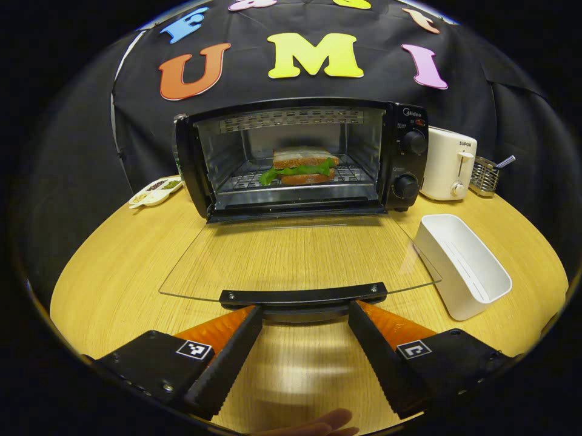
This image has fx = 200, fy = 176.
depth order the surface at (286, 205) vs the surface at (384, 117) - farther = The surface at (286, 205)
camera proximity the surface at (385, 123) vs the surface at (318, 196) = The surface at (385, 123)
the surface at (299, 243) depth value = 252 mm
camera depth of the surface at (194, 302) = 180 mm
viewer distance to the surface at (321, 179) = 273 mm
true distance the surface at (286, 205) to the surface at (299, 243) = 65 mm
